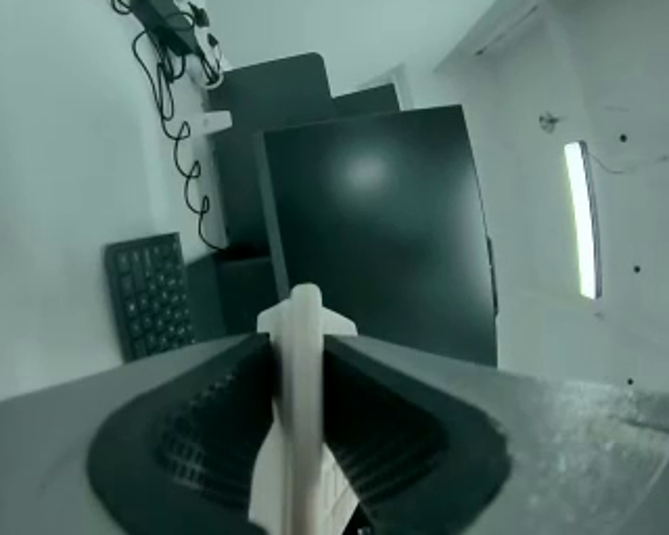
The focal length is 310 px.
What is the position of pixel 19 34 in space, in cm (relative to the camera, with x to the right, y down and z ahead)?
(-21.4, -14.4, 11.0)

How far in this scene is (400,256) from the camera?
434 mm

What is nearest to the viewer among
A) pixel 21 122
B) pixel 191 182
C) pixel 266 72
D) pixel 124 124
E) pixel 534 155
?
pixel 21 122

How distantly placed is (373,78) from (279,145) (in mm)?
2717

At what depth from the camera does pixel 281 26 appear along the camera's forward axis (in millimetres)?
1355

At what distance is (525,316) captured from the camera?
3.133m

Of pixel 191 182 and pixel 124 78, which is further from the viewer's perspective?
pixel 191 182

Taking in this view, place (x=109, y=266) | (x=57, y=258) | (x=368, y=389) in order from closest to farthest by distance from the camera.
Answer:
(x=368, y=389) → (x=57, y=258) → (x=109, y=266)

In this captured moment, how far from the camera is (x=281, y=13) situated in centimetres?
124.2

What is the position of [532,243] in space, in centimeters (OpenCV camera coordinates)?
(195.7, -15.0, 298.4)

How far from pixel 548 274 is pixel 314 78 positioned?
10.495 feet

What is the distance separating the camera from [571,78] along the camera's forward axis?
6.412ft

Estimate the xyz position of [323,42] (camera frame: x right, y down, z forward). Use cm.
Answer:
(-3.4, -141.1, 166.6)

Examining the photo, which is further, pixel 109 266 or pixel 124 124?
pixel 124 124

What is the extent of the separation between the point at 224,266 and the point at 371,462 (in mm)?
433

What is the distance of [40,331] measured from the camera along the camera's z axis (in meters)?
0.156

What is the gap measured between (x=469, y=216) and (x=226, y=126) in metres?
0.428

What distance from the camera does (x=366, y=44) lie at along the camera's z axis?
1.862 metres

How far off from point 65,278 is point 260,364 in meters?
0.178

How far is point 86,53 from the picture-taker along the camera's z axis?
0.184m

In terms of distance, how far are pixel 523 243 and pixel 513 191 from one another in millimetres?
523

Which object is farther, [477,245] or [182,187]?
[477,245]

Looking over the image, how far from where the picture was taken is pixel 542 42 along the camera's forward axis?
2046mm
